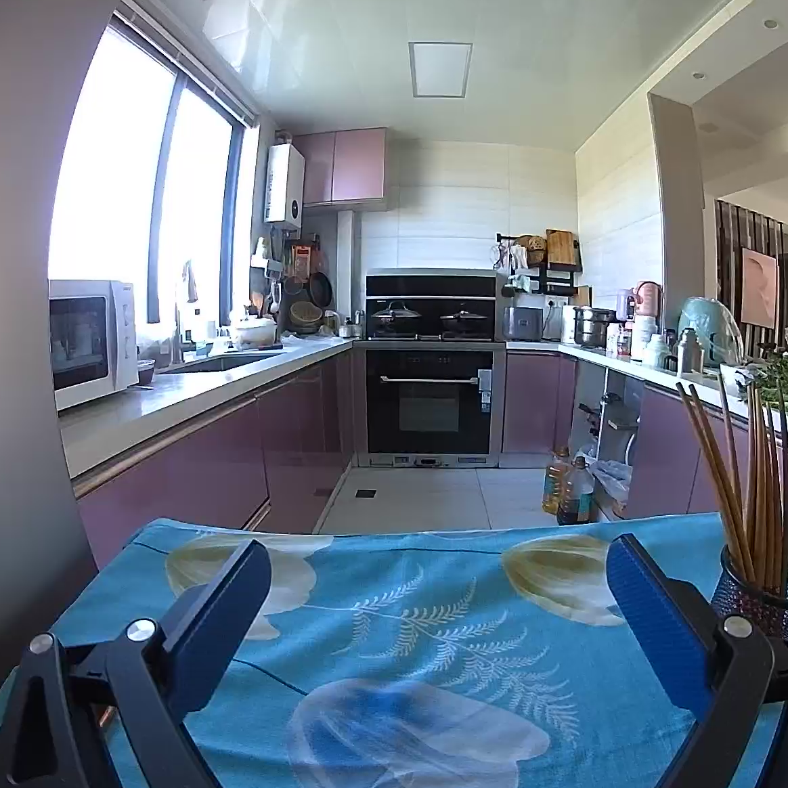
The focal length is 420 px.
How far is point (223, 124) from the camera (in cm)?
168.7
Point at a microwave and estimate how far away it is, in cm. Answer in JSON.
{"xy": [93, 316], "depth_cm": 59.2}
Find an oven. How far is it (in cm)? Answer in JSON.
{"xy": [434, 399], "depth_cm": 248.9}
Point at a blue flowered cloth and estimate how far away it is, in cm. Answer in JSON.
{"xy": [431, 698], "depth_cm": 22.2}
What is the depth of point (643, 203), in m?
1.75
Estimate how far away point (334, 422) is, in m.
2.09
